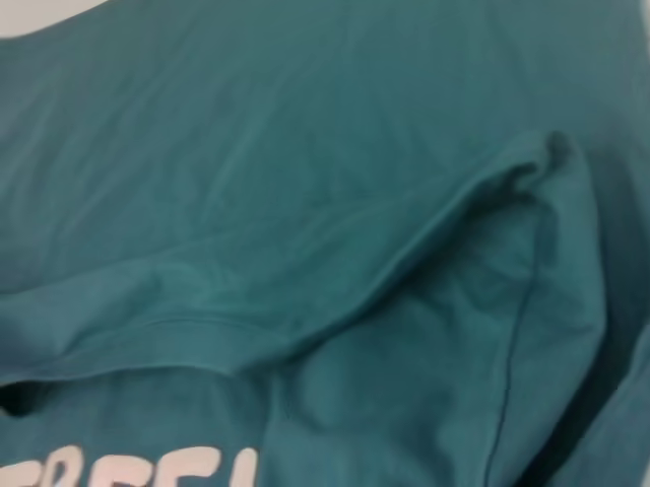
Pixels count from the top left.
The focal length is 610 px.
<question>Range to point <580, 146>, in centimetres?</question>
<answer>Maybe 26.7 centimetres.</answer>
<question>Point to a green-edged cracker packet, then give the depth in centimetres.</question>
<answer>I can't see the green-edged cracker packet here.</answer>
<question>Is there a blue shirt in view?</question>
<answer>yes</answer>
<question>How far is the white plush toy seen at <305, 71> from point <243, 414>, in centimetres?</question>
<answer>I can't see the white plush toy here.</answer>
